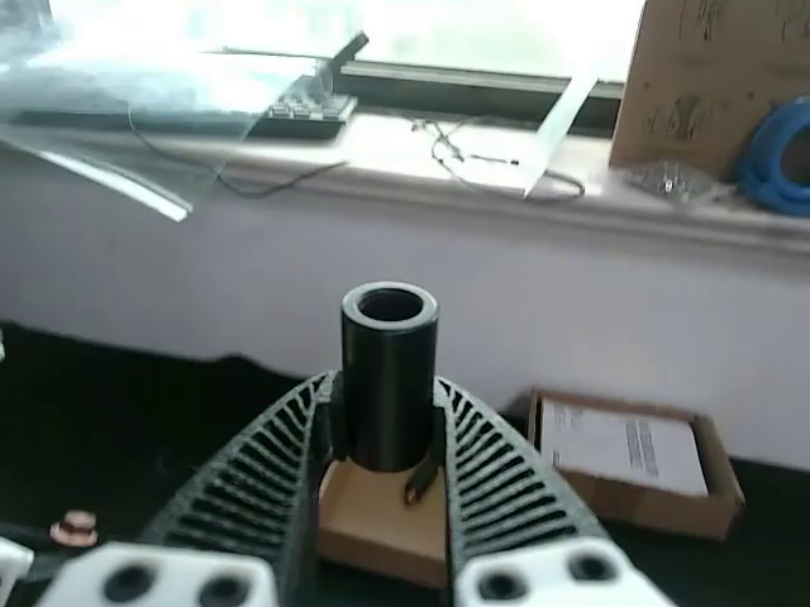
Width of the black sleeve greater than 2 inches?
Nope
